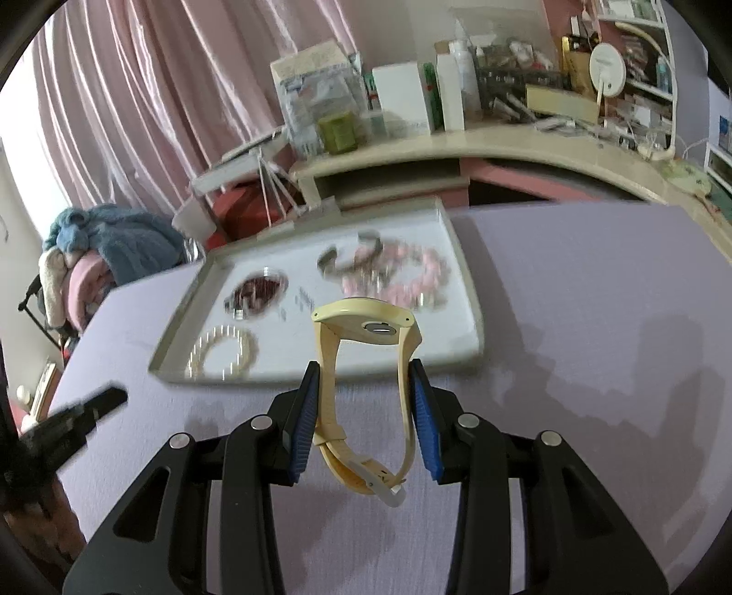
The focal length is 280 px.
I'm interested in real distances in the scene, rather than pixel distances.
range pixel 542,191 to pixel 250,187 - 75.4 cm
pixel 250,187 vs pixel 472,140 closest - Pixel 472,140
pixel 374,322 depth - 11.9 cm
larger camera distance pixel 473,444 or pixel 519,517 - Pixel 519,517
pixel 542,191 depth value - 45.8 cm
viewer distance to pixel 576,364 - 14.8 cm
